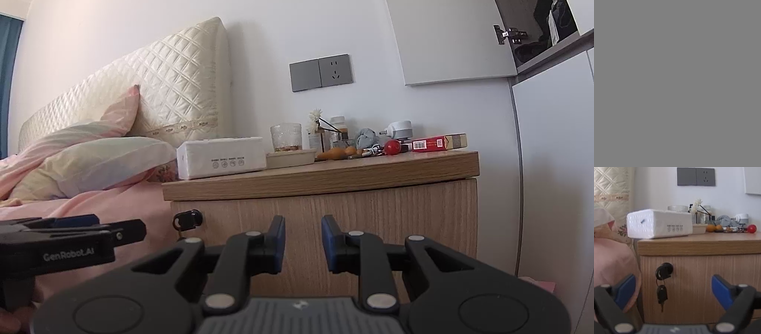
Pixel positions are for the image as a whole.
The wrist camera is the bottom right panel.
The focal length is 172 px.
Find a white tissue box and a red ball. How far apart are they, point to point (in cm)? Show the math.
White tissue box: at (659, 223), depth ≈ 33.4 cm
Red ball: at (751, 228), depth ≈ 51.4 cm
Offset across the image ≈ 27.3 cm
Depth offset = 51.4 - 33.4 = 18.0 cm
Straight-line distance = √(offset across the image² + depth offset²) = √(27.3² + 18.0²) = 32.7 cm
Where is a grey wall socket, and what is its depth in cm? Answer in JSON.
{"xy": [696, 176], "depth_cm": 71.9}
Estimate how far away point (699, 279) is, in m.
0.299
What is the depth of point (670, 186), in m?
0.722
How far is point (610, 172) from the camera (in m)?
0.578
